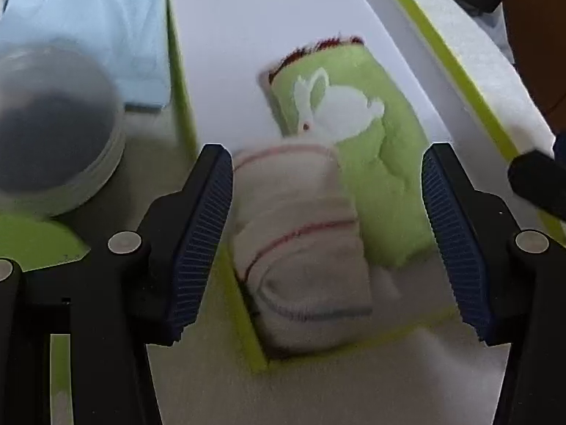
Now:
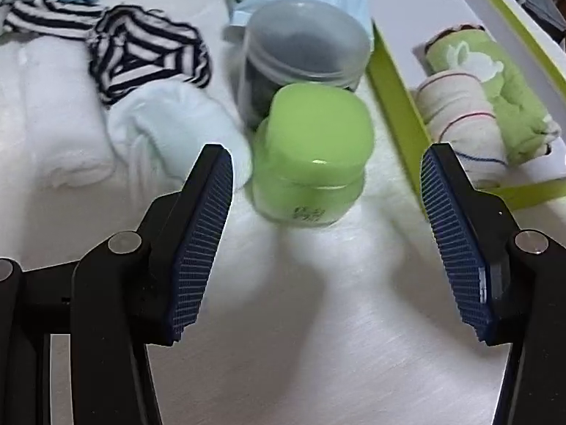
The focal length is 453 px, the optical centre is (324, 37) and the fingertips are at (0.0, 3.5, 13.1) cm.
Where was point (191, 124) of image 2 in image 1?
out of view
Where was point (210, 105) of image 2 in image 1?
out of view
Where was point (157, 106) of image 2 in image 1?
out of view
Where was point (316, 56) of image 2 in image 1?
[17, 149]
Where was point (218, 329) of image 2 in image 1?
out of view
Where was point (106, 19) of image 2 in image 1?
out of view
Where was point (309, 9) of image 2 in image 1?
[26, 63]
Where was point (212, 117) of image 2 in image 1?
out of view
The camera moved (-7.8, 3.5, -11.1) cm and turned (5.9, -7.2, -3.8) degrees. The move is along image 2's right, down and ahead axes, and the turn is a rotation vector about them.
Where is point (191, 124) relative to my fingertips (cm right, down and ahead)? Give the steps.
In image 1: out of view, so can't triangulate
Depth by eye ≈ 20.0 cm
Right of the camera ≈ -6.1 cm
Down from the camera ≈ 4.0 cm
From the fingertips = (right, down, depth) - fingertips = (-6.1, 4.0, 20.0) - (0.0, 3.5, 13.1) = (-6.1, 0.5, 6.9) cm
If I closed now, would that point be between the fingertips? no
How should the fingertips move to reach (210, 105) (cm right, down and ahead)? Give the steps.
In image 1: out of view, so can't triangulate
Depth by eye ≈ 20.8 cm
Right of the camera ≈ -5.4 cm
Down from the camera ≈ 3.2 cm
From the fingertips = (right, down, depth) - fingertips = (-5.4, 3.2, 20.8) - (0.0, 3.5, 13.1) = (-5.4, -0.3, 7.7) cm
If I closed now, would that point be between the fingertips? no
